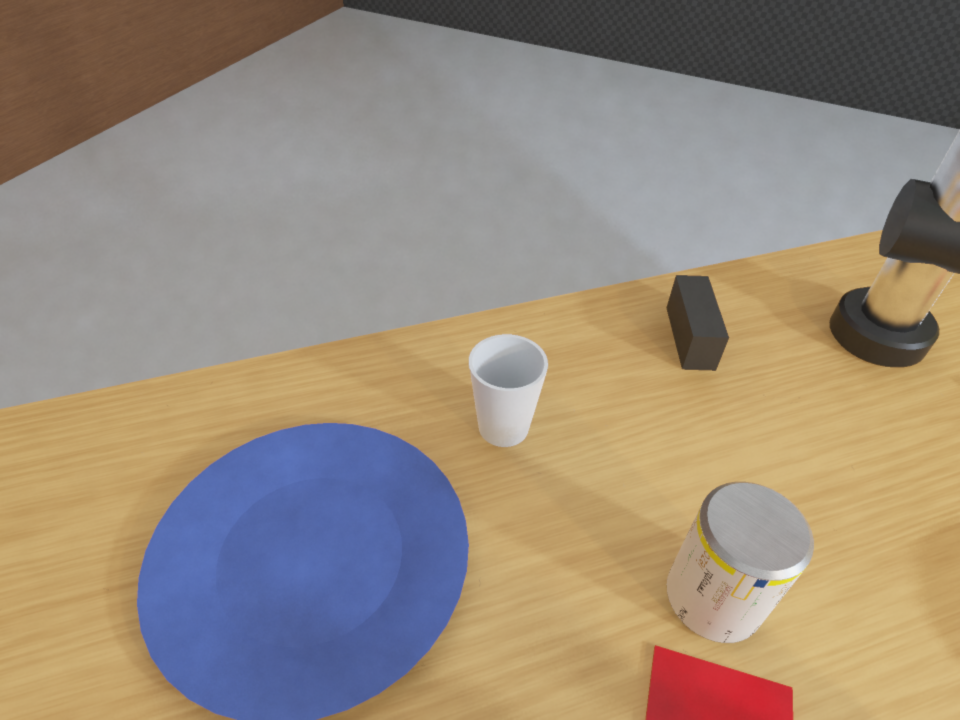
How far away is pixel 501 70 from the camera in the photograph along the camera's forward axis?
2994mm

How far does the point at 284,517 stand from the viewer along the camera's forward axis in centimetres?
55.6

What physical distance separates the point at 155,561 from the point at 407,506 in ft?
0.657

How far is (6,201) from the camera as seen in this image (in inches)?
85.38

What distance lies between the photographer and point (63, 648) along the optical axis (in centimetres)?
48.1

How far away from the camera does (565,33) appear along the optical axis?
10.232 ft

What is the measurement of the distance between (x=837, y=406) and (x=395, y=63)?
9.359 feet

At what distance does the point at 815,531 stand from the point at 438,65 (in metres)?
2.917

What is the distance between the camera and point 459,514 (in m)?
0.549

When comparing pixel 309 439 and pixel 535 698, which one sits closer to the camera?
pixel 535 698

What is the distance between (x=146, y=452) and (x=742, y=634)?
0.526 m

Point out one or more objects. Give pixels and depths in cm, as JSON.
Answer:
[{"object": "plate", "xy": [302, 573], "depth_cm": 52.1}, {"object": "can", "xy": [738, 561], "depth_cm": 42.1}]

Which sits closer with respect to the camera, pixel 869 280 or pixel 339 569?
pixel 339 569

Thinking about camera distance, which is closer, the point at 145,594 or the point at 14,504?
the point at 145,594

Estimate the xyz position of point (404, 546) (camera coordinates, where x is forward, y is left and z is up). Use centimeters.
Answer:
(53.9, 6.2, -15.3)

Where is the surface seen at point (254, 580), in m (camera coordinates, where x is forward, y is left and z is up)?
(0.516, 0.177, -0.173)

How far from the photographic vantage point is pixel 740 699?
462 millimetres

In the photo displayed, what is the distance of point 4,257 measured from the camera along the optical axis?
1960 millimetres
